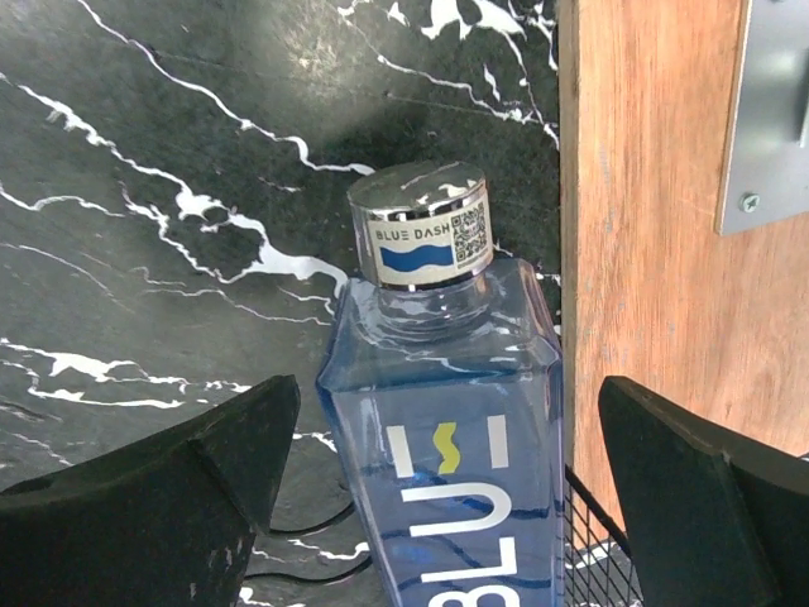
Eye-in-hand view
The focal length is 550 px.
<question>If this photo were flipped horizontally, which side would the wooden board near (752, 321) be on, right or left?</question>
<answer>left</answer>
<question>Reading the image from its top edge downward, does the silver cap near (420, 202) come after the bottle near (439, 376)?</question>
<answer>no</answer>
